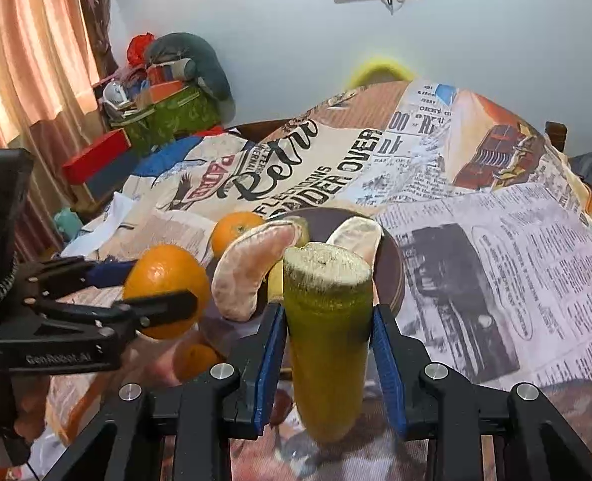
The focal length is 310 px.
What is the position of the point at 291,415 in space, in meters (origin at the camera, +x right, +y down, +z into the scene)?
(-0.006, 0.121, 0.191)

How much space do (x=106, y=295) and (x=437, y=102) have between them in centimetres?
66.4

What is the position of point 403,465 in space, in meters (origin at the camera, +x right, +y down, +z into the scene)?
(0.062, 0.140, 0.145)

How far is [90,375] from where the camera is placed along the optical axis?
0.24 meters

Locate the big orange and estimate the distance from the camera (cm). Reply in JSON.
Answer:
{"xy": [165, 289], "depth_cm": 17.5}

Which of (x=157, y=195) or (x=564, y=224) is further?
(x=157, y=195)

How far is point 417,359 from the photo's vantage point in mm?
81

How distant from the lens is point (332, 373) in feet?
0.37

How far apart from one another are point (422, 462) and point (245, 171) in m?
0.49

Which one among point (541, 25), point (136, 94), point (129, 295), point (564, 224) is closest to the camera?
point (129, 295)

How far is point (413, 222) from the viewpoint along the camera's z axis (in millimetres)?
310

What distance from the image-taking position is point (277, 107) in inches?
64.26

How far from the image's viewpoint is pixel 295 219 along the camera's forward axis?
0.31m

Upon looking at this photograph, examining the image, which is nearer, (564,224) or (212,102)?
(564,224)

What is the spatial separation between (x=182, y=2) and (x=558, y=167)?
6.451ft

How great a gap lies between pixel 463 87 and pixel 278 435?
152.1cm

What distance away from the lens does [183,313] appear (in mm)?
173

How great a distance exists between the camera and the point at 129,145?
1.08 m
